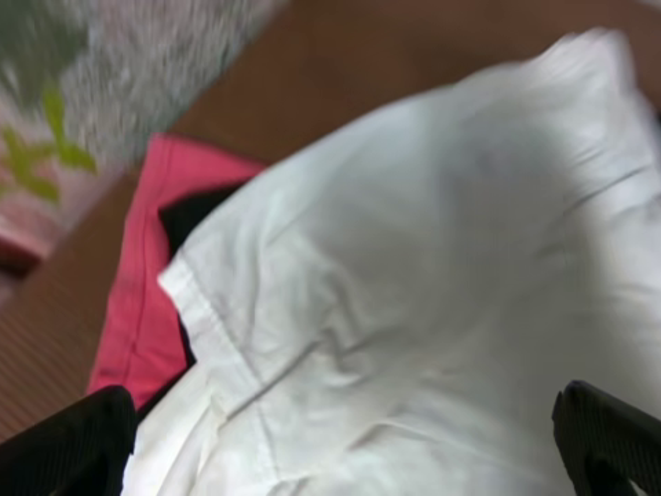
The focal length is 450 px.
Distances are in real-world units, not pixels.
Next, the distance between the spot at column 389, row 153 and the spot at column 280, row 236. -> 87 millimeters
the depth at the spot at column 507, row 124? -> 279 millimeters
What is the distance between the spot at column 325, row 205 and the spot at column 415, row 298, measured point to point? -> 77 millimeters
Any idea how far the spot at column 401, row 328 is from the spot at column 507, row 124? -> 148 millimeters
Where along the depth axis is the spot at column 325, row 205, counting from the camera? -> 269 millimeters
